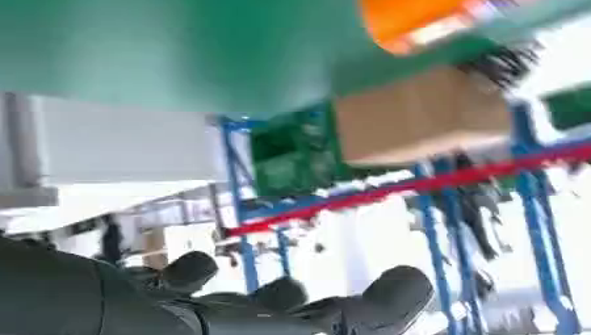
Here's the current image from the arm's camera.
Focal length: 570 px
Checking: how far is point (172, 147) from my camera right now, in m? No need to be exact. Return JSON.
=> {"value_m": 1.58}
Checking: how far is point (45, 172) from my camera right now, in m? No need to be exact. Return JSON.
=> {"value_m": 1.25}
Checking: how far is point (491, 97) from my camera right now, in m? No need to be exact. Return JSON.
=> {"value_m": 0.89}
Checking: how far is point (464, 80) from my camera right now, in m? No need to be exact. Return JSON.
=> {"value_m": 0.84}
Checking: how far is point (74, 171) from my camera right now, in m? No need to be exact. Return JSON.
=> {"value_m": 1.31}
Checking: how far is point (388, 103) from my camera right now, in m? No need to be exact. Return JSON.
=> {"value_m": 0.86}
